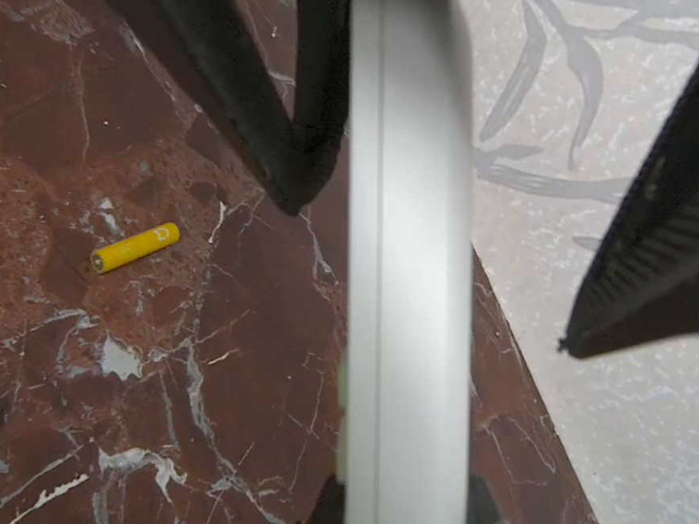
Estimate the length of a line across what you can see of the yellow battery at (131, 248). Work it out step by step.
Real span ~ 4.4 cm
Opposite edges: (90, 266), (178, 228)
Span in pixels = sqrt((178 - 90)**2 + (266 - 228)**2) = 96 px
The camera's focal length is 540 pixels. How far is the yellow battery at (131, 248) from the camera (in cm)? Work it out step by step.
Distance from the camera = focal length * real span / span in pixels = 540 * 4.4 / 96 = 24.8 cm
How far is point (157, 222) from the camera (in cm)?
28.5
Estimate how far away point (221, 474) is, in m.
0.265
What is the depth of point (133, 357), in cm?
25.2
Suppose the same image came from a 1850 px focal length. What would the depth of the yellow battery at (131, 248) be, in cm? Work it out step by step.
Distance from the camera = focal length * real span / span in pixels = 1850 * 4.4 / 96 = 84.8 cm
